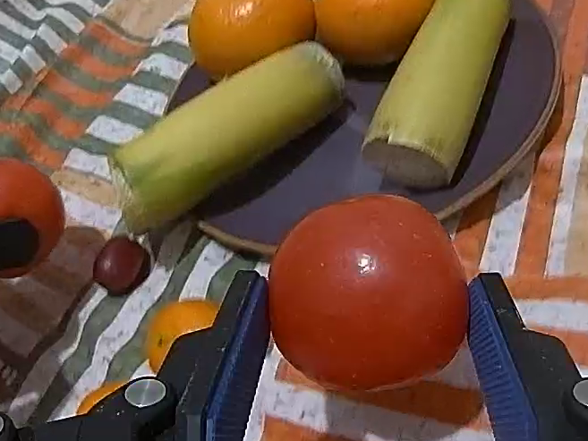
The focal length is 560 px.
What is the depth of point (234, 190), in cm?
23.2
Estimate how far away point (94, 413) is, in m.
0.069
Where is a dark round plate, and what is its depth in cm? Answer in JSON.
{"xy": [317, 169], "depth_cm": 23.6}
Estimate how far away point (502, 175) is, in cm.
19.3
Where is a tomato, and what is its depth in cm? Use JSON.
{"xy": [367, 278], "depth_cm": 10.5}
